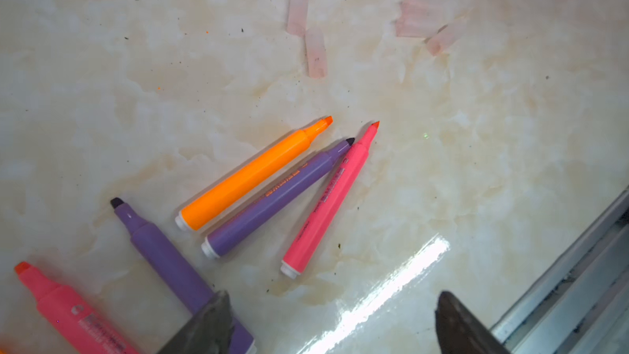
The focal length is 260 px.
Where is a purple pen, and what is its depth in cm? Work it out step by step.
Position in the image: (247, 220)
Edge pixels: (204, 253), (353, 140)
Apparent size = √((353 − 204)² + (253 − 140)²) = 187 px
Actual size ≈ 12.2 cm
Depth = focal length × actual size / apparent size = 260 × 12.2 / 187 = 17.0 cm
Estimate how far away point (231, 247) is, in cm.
16.9
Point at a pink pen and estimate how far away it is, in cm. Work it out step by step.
Position in the image: (307, 240)
Edge pixels: (286, 275), (379, 122)
Apparent size = √((379 − 286)² + (275 − 122)²) = 179 px
Actual size ≈ 12.4 cm
Depth = focal length × actual size / apparent size = 260 × 12.4 / 179 = 18.0 cm
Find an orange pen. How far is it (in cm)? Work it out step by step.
Position in the image: (236, 186)
Edge pixels: (179, 226), (332, 120)
Apparent size = √((332 − 179)² + (226 − 120)²) = 186 px
Actual size ≈ 12.2 cm
Depth = focal length × actual size / apparent size = 260 × 12.2 / 186 = 17.1 cm
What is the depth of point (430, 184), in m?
0.215
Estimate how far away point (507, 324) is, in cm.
19.9
